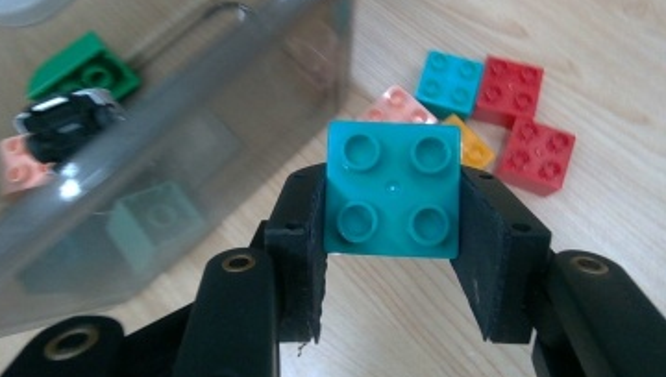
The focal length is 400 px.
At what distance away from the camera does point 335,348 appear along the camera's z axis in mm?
208

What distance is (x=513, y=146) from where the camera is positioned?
8.02 inches

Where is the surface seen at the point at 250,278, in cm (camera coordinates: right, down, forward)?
(-1.4, 1.5, 6.8)

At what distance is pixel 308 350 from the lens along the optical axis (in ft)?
0.686

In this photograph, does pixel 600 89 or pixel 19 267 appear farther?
pixel 600 89

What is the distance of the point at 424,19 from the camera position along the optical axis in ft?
0.815

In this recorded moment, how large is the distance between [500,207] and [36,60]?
312 millimetres

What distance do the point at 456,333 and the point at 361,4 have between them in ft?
0.672

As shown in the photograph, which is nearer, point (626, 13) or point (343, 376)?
point (343, 376)

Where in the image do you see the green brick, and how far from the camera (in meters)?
(82, 65), 0.228 meters

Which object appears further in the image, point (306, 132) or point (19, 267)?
point (306, 132)

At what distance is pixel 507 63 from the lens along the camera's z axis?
0.695ft

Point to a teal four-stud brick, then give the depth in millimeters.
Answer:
[393, 189], 99 millimeters

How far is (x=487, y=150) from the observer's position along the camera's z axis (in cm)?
20.4

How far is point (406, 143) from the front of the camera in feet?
0.324

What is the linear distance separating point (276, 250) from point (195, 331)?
0.90 inches

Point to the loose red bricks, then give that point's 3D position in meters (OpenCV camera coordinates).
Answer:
(522,121), at (0.101, -0.036, 0.208)

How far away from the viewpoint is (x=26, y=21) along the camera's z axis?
27.6 cm

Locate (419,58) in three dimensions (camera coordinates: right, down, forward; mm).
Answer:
(53, -80, 242)

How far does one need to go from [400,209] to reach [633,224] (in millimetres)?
180
